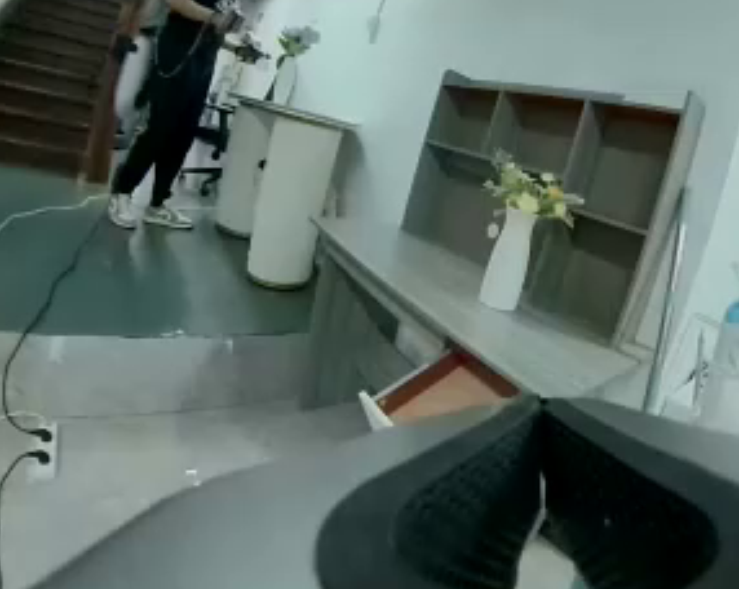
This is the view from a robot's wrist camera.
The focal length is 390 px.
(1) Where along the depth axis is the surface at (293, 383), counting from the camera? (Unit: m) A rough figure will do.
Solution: Roughly 1.57 metres.
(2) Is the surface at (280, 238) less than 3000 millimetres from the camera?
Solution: Yes.
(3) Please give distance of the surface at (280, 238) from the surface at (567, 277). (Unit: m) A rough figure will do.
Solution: It comes to 1.19 metres.
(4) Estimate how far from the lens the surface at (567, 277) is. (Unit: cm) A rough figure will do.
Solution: I'd estimate 95 centimetres.
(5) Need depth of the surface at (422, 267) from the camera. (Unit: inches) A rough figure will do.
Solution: That's 42 inches.
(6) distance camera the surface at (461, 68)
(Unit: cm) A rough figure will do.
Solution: It's about 130 centimetres away.
